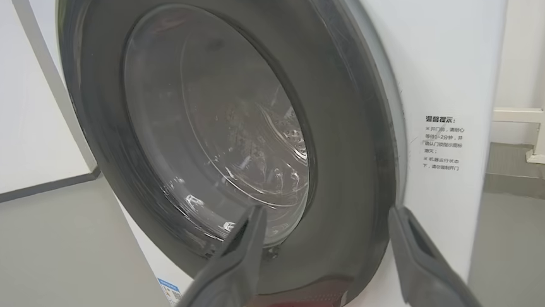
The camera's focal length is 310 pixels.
Q: How far is the point at (314, 9) from where the picture was taken, in cm? Number only.
A: 19.9
Q: Roughly how much farther back than the point at (473, 193) is the point at (99, 216), in cm? Number only.
A: 97.7
Q: camera to the point at (428, 16) distance pls
(in cm) Number only.
A: 19.7
Q: How far is the point at (473, 193) to the point at (376, 76), in cm? Number only.
A: 12.3
Q: If I'm looking through this camera, how far away is the point at (170, 113), in cm? Number only.
A: 43.6
Q: Tell me the distance from the viewpoint to the point at (376, 76). (in cm) Number only.
A: 20.0
Q: Estimate the distance between the camera and the point at (441, 56). (in cm) Number only.
A: 20.1
